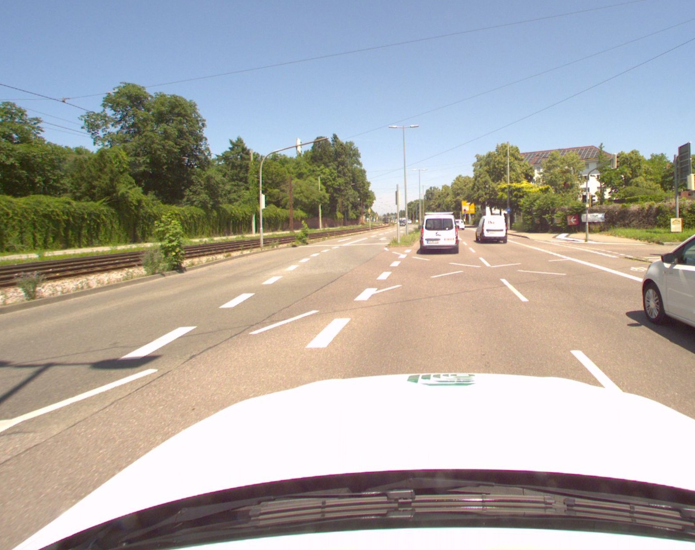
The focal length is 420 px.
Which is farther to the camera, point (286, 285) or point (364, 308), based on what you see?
point (286, 285)

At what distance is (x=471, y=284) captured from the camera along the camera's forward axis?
9.26 m

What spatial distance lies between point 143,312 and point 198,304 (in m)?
0.93

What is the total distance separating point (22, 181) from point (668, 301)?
3601 centimetres

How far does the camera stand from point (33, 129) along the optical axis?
30362 millimetres

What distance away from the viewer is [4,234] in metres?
25.6

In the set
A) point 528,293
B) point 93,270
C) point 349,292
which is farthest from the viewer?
point 93,270

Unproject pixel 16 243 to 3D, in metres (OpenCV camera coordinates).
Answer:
(-16.83, -1.90, 26.05)

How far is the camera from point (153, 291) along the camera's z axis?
11141 millimetres

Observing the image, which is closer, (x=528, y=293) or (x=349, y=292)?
(x=528, y=293)

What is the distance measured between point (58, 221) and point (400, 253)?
21.2 m

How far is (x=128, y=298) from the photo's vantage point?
10341mm

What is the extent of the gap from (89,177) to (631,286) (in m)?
32.9

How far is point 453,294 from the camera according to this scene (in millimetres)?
8235

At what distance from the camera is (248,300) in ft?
29.7

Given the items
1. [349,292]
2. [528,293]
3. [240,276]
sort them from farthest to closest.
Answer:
1. [240,276]
2. [349,292]
3. [528,293]

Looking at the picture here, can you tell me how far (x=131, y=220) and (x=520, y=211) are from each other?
40.5m

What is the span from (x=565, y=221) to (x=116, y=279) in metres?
32.9

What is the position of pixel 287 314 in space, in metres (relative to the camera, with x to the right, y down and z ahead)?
(-0.91, 0.61, 7.39)

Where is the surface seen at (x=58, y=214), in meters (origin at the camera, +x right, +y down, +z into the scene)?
(-16.26, -3.74, 28.07)

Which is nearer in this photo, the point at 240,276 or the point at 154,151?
the point at 240,276

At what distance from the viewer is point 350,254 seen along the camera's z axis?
64.1 feet

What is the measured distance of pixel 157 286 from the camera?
12095 millimetres
